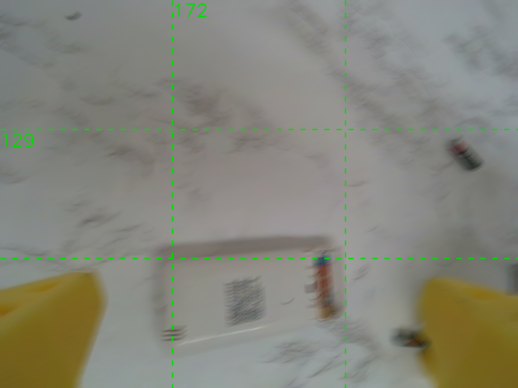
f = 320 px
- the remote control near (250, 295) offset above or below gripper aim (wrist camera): Down by 3in.
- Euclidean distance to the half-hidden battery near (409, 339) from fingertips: 9in.
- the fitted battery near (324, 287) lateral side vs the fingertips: Right.
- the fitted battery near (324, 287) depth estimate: 9in.
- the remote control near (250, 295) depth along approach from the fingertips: 3in.
